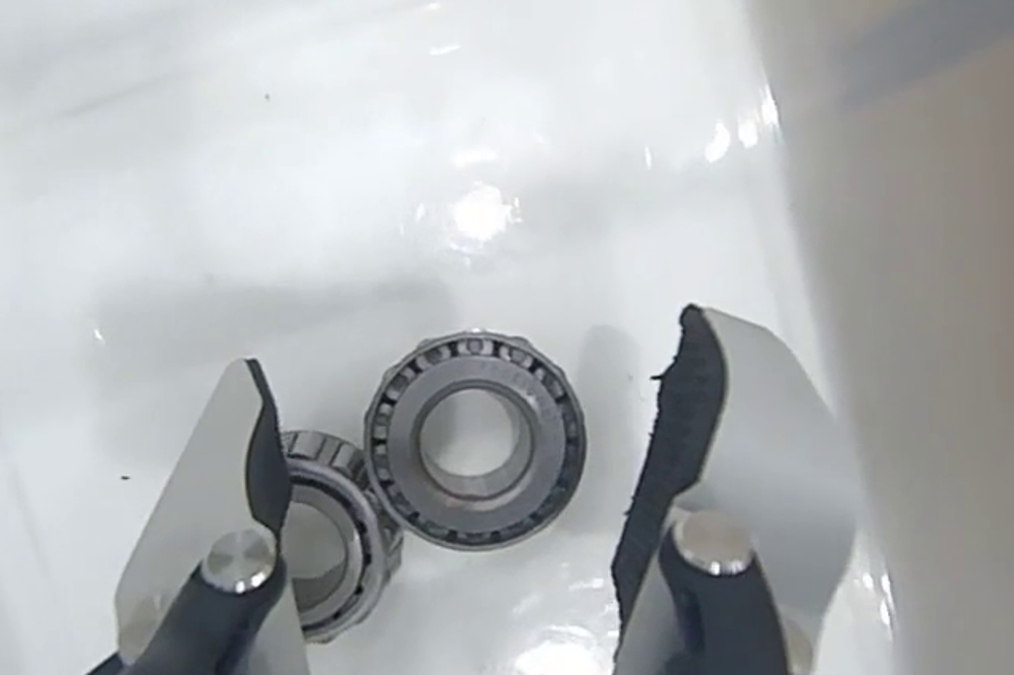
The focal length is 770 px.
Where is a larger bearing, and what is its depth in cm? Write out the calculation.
Pixel: (476, 444)
Endpoints: (363, 440), (586, 440)
Span in the image = 586 - 363 = 223 px
True span ≈ 3.8 cm
Depth = focal length · true span / span in the image = 770 · 3.8 / 223 = 13.1 cm
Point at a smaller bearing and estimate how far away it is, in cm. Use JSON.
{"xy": [322, 534], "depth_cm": 13.0}
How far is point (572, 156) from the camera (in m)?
0.140
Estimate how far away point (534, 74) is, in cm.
13.8
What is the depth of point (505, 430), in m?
0.137
